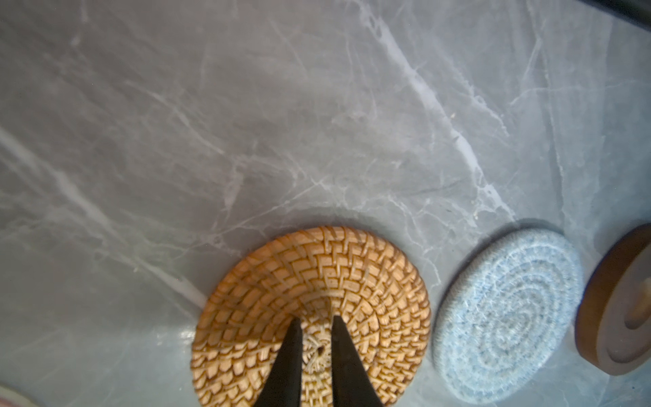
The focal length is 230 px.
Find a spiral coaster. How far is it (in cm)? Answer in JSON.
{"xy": [507, 310], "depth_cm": 13.1}
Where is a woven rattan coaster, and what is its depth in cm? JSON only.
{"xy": [322, 273], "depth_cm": 9.5}
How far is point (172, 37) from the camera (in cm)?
7.1
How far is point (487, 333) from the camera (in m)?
0.130
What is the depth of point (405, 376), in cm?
11.7
